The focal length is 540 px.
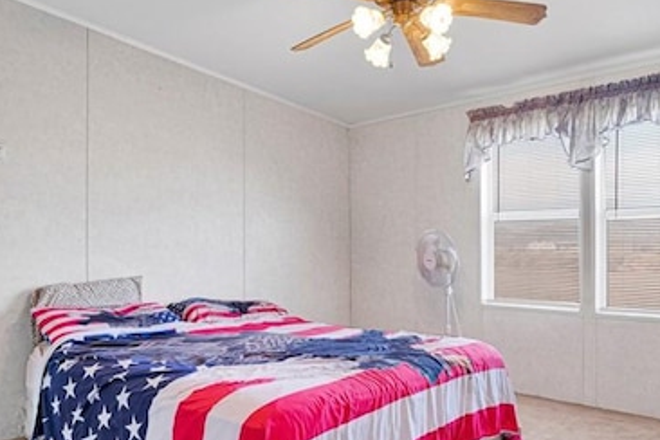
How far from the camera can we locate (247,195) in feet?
15.2

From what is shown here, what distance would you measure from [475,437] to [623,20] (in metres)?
2.52

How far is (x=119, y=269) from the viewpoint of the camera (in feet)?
12.3

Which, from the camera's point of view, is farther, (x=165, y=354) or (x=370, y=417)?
(x=165, y=354)

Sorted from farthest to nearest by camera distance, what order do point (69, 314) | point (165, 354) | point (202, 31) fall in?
point (202, 31) → point (69, 314) → point (165, 354)

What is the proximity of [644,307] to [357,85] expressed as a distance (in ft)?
8.90

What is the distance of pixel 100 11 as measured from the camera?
11.4 ft

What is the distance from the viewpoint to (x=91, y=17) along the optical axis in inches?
140

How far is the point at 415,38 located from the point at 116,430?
2.12 m

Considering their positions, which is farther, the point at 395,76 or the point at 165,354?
the point at 395,76

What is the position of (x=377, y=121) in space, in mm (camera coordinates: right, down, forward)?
(465, -941, 5330)

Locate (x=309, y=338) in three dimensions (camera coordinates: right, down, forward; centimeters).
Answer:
(-12, 69, 310)

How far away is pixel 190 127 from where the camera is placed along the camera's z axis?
423 cm

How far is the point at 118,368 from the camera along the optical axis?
7.72 feet

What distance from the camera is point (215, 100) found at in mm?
4424

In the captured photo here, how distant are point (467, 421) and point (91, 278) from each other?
2546 millimetres

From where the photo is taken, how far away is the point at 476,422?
272 cm

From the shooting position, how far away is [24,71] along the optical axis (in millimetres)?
3371

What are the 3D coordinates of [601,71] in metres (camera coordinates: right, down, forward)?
(1.94, -1.05, 3.94)

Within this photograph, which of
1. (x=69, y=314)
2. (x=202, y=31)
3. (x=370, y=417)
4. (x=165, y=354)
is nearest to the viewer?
(x=370, y=417)

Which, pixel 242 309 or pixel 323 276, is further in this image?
pixel 323 276

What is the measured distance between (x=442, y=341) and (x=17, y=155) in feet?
9.05

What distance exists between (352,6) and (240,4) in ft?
2.13
